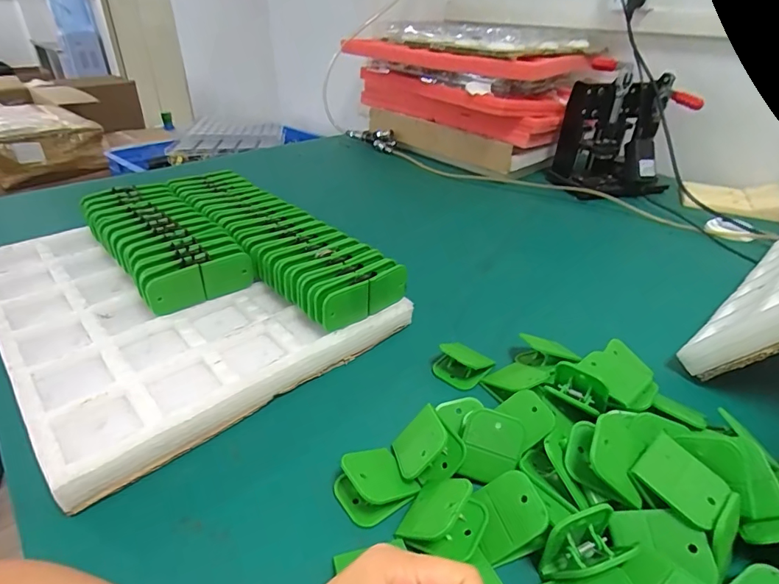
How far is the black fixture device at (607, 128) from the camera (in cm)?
89.2
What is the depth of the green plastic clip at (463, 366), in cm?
45.8
